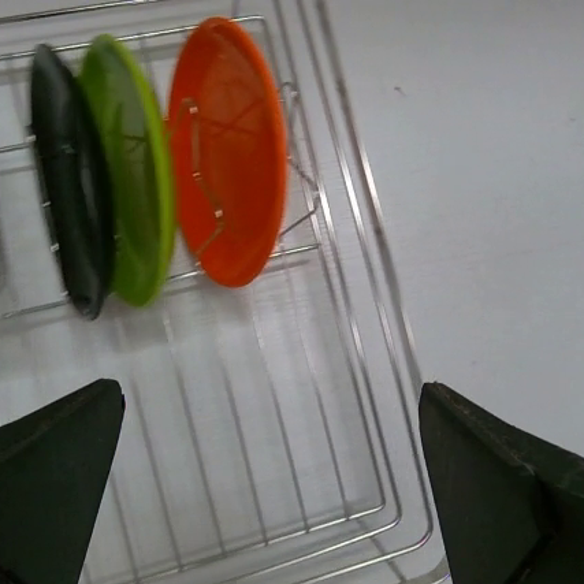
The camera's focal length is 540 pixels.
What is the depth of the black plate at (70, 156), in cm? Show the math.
True span ≈ 13.8 cm
Edges: (52, 51), (98, 313)
Span in pixels = √((98 − 52)² + (313 − 51)²) = 266 px
Depth = focal length × true span ÷ span in pixels = 540 × 13.8 ÷ 266 = 28.0 cm
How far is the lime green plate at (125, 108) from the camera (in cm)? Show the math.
True span ≈ 13.5 cm
Edges: (112, 37), (153, 297)
Span in pixels = √((153 − 112)² + (297 − 37)²) = 263 px
Depth = focal length × true span ÷ span in pixels = 540 × 13.5 ÷ 263 = 27.7 cm
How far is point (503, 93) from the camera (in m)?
0.437
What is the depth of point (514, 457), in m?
0.089
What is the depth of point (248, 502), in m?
0.392
